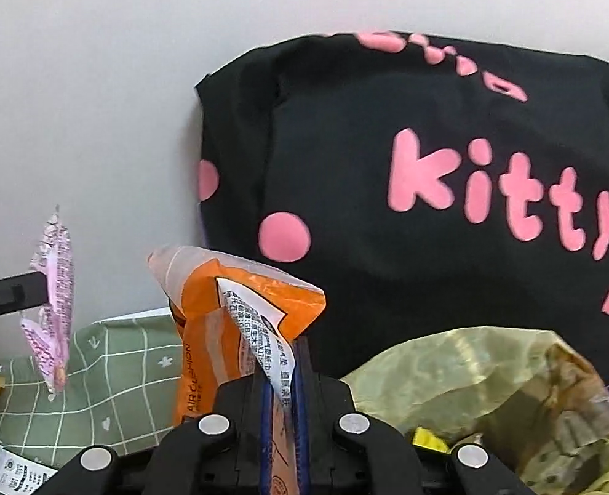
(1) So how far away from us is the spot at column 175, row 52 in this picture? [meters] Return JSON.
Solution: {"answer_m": 0.292}
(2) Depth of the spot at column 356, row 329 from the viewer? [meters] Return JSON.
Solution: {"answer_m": 0.287}
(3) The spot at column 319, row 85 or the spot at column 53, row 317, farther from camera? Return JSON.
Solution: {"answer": "spot at column 319, row 85"}
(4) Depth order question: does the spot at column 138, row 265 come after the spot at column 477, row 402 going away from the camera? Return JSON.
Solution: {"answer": true}
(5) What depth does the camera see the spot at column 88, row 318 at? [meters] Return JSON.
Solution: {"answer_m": 0.391}
